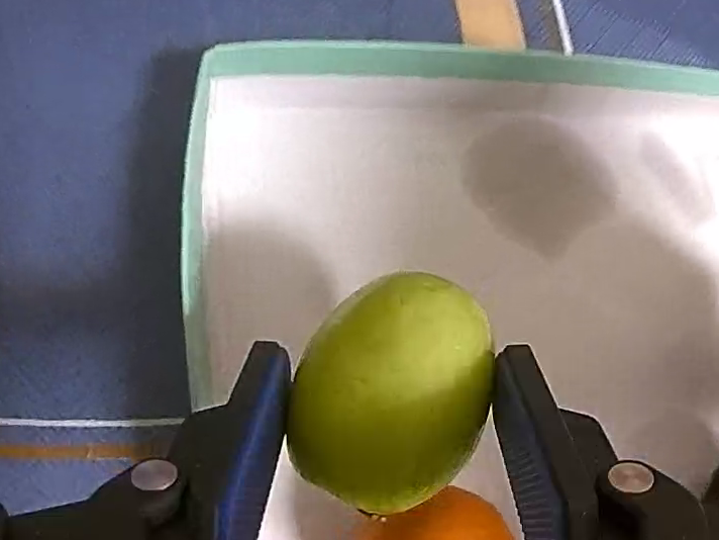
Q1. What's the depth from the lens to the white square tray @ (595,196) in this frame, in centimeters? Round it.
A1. Its depth is about 21 cm.

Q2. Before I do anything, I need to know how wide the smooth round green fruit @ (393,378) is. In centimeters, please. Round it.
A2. 4 cm or so.

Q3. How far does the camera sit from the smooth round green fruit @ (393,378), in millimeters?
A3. 103 mm.

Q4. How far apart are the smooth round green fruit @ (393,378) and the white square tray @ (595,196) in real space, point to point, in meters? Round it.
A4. My estimate is 0.13 m.

